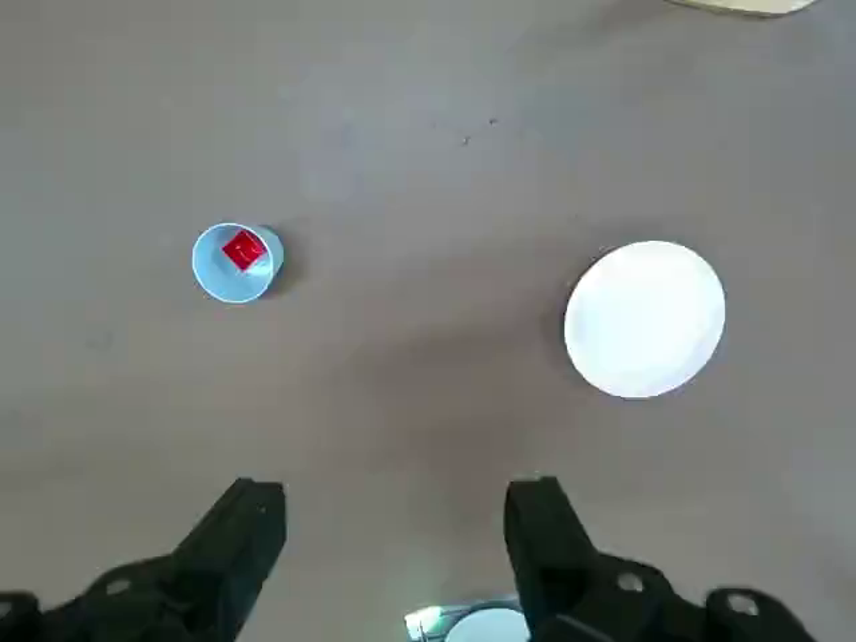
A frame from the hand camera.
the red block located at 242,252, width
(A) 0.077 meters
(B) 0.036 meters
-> B
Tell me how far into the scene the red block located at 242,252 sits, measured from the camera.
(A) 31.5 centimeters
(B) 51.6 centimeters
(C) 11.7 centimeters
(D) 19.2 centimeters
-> B
